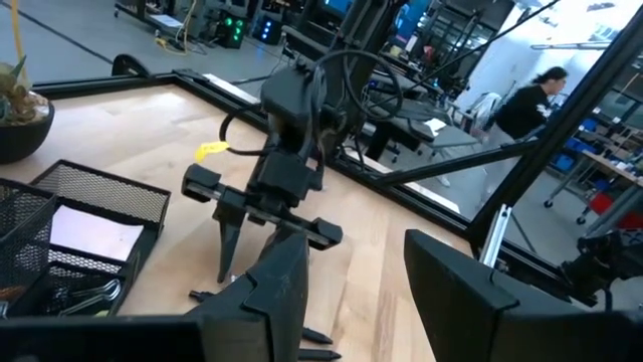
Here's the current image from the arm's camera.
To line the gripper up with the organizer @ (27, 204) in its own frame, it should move 20.5 cm to the left and 2.9 cm down.
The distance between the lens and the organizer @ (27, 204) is 21.1 cm.
